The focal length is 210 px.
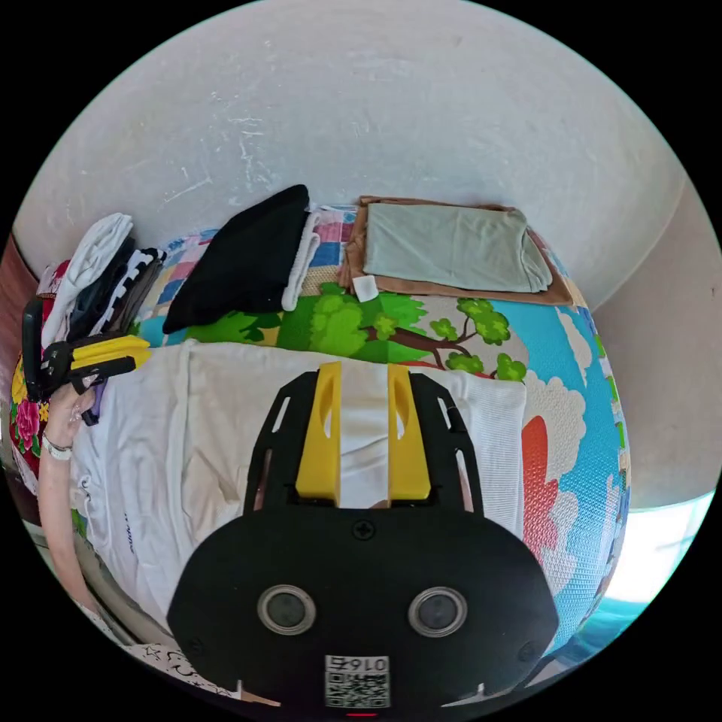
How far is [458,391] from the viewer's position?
215 mm

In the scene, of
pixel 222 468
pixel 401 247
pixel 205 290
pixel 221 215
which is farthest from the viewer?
pixel 221 215

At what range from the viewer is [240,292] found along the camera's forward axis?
25.6 cm

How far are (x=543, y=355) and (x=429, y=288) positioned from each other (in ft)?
0.69

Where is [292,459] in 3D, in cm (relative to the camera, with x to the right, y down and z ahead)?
(-2.5, 3.2, 6.7)

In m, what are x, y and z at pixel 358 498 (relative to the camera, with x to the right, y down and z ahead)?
(-0.005, 0.136, 0.195)

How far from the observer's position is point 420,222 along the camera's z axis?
38.0 centimetres

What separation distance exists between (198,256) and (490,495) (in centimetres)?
78.2

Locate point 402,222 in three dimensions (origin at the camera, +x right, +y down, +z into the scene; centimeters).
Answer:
(8.2, -30.0, 37.8)

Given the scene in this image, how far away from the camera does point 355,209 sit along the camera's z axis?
1.420 ft

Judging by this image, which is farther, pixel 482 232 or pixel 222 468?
pixel 482 232

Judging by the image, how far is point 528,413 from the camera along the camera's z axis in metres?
0.22

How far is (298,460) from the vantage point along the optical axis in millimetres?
67

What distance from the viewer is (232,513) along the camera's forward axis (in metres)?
0.19

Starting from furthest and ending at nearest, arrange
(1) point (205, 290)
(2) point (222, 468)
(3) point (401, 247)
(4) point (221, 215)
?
(4) point (221, 215)
(3) point (401, 247)
(1) point (205, 290)
(2) point (222, 468)

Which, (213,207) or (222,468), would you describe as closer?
(222,468)

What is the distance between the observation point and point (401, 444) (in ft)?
0.24

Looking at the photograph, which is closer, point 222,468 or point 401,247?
point 222,468

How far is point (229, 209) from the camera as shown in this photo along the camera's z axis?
0.42m

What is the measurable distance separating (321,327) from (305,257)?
0.14m

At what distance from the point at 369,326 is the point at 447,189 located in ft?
1.47

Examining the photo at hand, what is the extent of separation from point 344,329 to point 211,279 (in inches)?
8.54

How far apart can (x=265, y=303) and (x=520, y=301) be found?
0.42 metres
